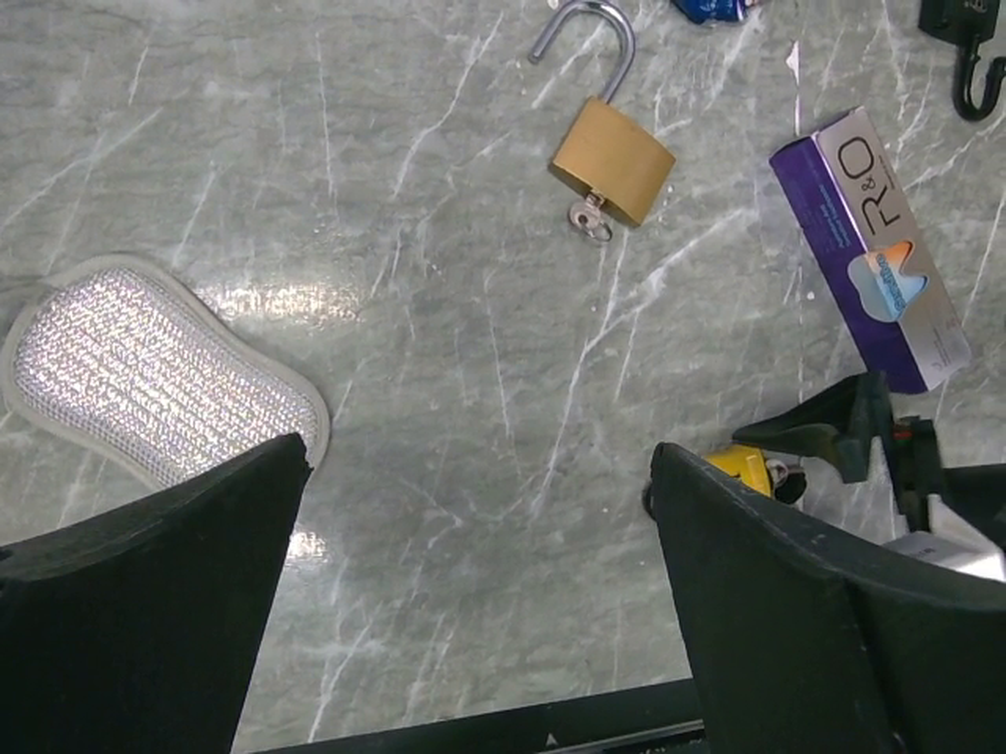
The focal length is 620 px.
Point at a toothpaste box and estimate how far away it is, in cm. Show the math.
Pixel: (837, 176)
Edges: (816, 132), (936, 386)
Size in the image = √((936 - 816)² + (386 - 132)²) = 281 px
Real size ≈ 18.6 cm
Distance = focal length × real size / size in the image = 620 × 18.6 / 281 = 41.0 cm
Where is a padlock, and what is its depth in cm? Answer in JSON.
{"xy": [609, 161], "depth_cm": 36.6}
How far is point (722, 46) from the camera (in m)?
0.405
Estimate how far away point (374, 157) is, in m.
0.345
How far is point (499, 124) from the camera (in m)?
0.364
